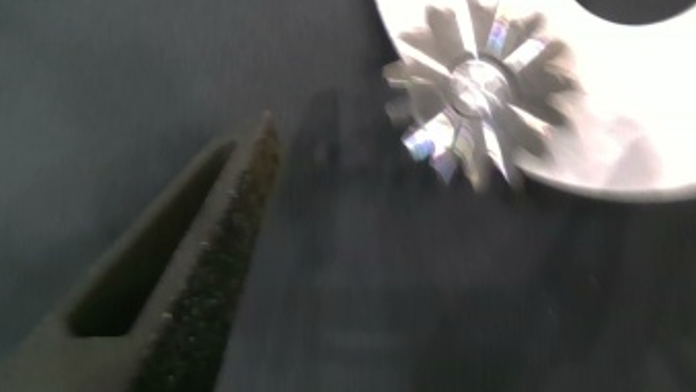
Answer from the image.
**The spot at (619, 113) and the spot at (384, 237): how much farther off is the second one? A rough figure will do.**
3 centimetres

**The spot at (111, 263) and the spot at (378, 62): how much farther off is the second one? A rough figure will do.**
8 centimetres

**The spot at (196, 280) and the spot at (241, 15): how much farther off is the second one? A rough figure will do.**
9 centimetres

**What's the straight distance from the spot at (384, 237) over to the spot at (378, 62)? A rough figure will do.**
5 centimetres

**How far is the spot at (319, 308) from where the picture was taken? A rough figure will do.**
20 centimetres

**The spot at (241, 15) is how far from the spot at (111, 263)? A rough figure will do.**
11 centimetres

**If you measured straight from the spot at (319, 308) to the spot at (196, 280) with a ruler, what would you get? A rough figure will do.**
11 centimetres

